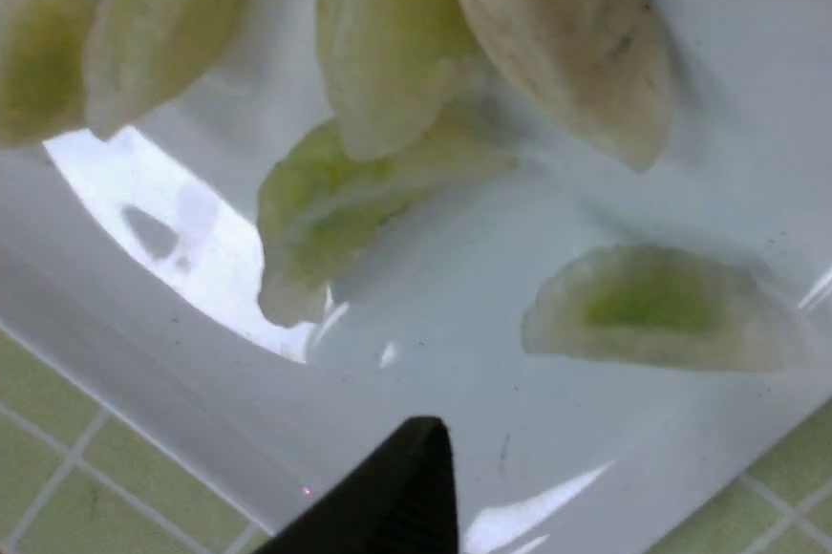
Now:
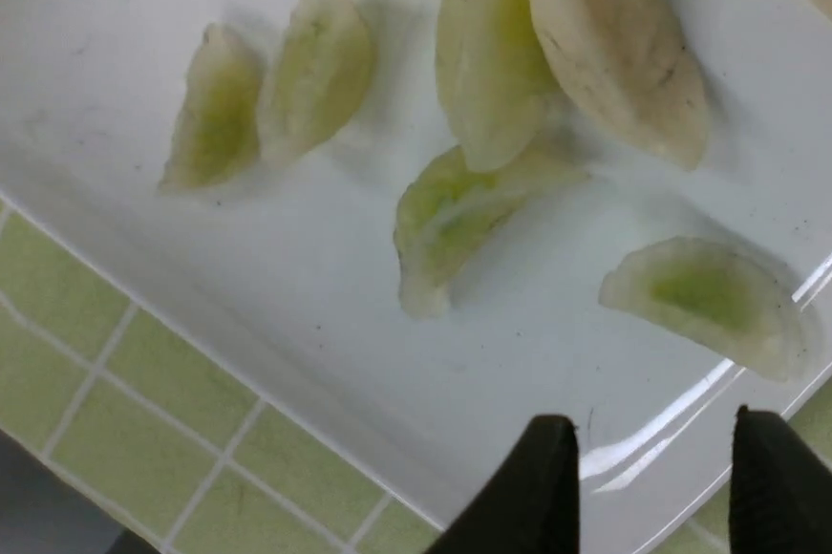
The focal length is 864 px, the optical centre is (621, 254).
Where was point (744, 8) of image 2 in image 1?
out of view
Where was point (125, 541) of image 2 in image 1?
out of view
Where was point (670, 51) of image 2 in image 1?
[627, 11]
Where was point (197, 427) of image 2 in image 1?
[38, 421]
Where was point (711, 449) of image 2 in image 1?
[661, 493]
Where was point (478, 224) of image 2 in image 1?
[369, 221]
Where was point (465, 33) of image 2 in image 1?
out of view
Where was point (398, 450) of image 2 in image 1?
[276, 471]
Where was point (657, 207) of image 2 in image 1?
[602, 205]
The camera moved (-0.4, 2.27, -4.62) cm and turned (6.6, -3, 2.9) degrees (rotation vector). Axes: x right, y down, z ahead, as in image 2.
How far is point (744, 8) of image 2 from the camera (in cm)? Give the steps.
In image 1: out of view, so can't triangulate
Depth ≈ 20.9 cm
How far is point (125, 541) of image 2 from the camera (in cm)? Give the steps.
In image 1: out of view, so can't triangulate
Depth ≈ 29.3 cm
